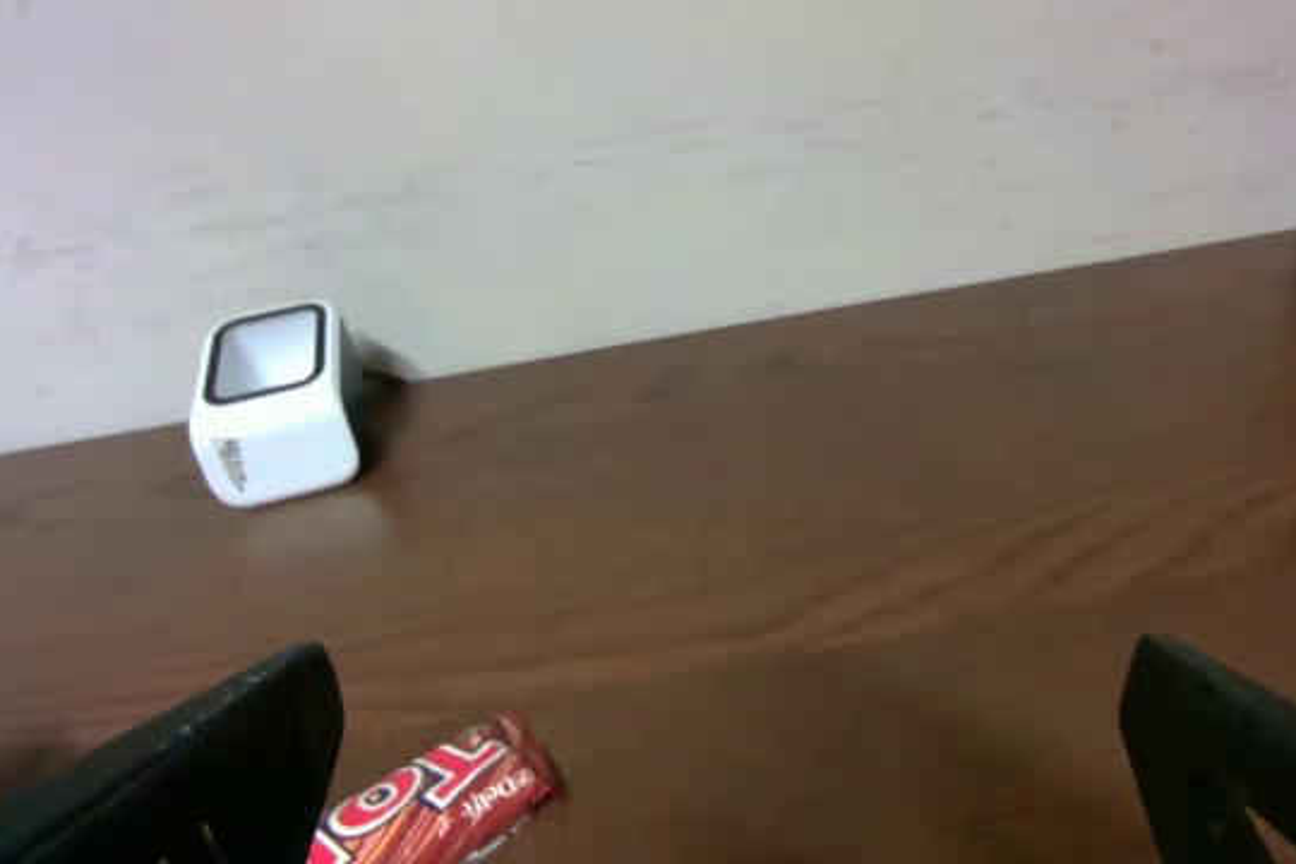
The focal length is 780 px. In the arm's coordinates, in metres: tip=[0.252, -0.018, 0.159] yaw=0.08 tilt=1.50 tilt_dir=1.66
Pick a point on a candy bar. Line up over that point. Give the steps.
Candy bar: pixel (442, 793)
Going straight down, the gripper lands: below the picture
Offset right in the picture ≈ -0.115 m
Offset up in the picture ≈ 0.100 m
Picture right, in the arm's axes = (cos(yaw), sin(yaw)) = (cos(0.08), sin(0.08)) = (0.997, 0.080)
Picture up, in the arm's axes = (-sin(yaw), cos(yaw)) = (-0.080, 0.997)
Move = offset right × picture right + offset up × picture up = -0.115 × (0.997, 0.080) + 0.100 × (-0.080, 0.997) = (-0.123, 0.091) m
Goal = tip + move = (0.252, -0.018) + (-0.123, 0.091) = (0.129, 0.073) m
Distance to move = √((-0.123)² + 0.091²) = 0.153 m
Lined up before moving (within 0.02 m)? 0.153 ≥ 0.02, so no
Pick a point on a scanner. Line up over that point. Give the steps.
Scanner: pixel (274, 406)
Going straight down, the gripper lands: below the picture
Offset right in the picture ≈ -0.279 m
Offset up in the picture ≈ 0.336 m
Picture right, in the arm's axes = (cos(yaw), sin(yaw)) = (cos(0.08), sin(0.08)) = (0.997, 0.080)
Picture up, in the arm's axes = (-sin(yaw), cos(yaw)) = (-0.080, 0.997)
Move = offset right × picture right + offset up × picture up = -0.279 × (0.997, 0.080) + 0.336 × (-0.080, 0.997) = (-0.305, 0.313) m
Goal = tip + move = (0.252, -0.018) + (-0.305, 0.313) = (-0.053, 0.295) m
Distance to move = √((-0.305)² + 0.313²) = 0.437 m
Lined up before moving (within 0.02 m)? 0.437 ≥ 0.02, so no
